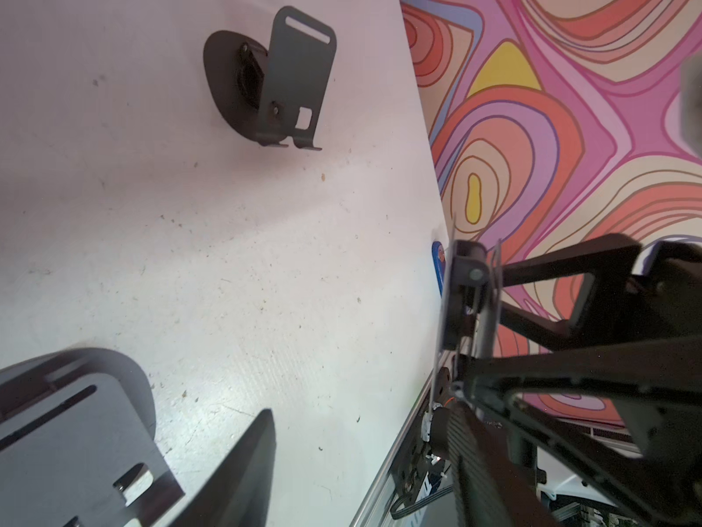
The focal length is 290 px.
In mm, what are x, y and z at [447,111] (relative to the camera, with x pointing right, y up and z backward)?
(187, 274, -563)

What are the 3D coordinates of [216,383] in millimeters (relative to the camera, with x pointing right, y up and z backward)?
(-95, -80, -211)

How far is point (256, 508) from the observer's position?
0.080 metres

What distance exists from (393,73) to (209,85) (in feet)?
1.062

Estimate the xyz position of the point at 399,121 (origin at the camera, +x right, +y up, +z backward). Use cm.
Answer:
(7.5, 20.7, -45.6)

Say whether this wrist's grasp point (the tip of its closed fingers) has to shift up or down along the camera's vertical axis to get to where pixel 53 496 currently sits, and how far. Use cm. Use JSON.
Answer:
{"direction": "down", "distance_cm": 5.0}

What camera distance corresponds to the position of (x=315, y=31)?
0.217m

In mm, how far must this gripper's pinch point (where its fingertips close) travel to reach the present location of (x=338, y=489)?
260

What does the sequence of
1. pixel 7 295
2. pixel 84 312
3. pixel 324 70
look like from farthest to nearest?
pixel 324 70 → pixel 84 312 → pixel 7 295

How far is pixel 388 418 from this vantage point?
37.6 cm

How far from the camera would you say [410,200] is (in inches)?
18.41

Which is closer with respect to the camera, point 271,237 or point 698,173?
point 271,237

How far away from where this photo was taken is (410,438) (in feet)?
1.329

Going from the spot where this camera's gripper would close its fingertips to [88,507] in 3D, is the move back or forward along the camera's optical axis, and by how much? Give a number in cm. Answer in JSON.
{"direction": "forward", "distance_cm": 4.9}

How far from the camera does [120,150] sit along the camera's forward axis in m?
0.175

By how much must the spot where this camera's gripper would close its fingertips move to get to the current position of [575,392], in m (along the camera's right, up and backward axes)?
(0.075, 0.008, -0.004)

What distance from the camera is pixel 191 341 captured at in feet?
0.654

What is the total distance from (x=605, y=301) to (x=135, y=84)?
297 mm

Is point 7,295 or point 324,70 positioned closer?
point 7,295

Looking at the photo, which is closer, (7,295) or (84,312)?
(7,295)

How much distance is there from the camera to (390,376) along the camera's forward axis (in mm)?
387

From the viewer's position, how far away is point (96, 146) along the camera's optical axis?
167 mm

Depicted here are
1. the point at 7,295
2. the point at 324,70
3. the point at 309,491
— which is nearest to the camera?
the point at 7,295

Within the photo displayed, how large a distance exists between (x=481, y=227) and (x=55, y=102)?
0.615m

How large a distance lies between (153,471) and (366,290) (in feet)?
0.800

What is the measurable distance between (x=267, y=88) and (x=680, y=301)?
0.251 metres

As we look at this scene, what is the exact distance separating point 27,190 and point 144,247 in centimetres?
5.4
